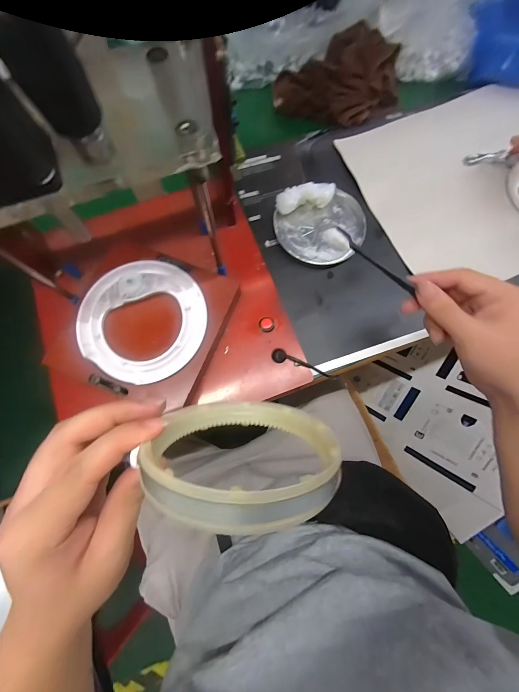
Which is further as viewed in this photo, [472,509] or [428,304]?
[472,509]

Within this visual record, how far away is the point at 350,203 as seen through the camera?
412 mm

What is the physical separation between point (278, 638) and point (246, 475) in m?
0.21

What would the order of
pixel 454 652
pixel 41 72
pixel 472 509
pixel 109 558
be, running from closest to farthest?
pixel 41 72 → pixel 109 558 → pixel 454 652 → pixel 472 509

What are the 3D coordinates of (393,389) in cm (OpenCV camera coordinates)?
(44.0, 14.2, 92.3)

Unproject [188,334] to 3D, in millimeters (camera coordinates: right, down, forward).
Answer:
(-75, -13, 294)

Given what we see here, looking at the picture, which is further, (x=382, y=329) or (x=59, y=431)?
(x=382, y=329)

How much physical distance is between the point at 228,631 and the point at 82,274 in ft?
1.44

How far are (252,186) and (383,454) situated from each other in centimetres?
68.5

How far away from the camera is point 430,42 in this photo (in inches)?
17.97

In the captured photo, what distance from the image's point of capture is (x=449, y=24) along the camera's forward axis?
1.474 ft

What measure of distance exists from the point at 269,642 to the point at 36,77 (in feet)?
1.42

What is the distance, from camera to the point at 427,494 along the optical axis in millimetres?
703

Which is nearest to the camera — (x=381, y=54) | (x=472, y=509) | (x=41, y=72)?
(x=41, y=72)

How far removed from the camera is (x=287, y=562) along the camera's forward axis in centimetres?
33.0

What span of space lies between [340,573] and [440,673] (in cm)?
11.7

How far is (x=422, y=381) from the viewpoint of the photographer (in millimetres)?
873

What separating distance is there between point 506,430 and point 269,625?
0.30 meters

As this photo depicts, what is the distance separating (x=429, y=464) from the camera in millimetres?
747

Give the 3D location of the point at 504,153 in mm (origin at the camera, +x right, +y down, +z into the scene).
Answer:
(373, -294, 426)

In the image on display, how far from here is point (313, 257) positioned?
39.7cm

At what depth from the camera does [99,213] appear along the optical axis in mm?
332

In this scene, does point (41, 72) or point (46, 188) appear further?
point (46, 188)
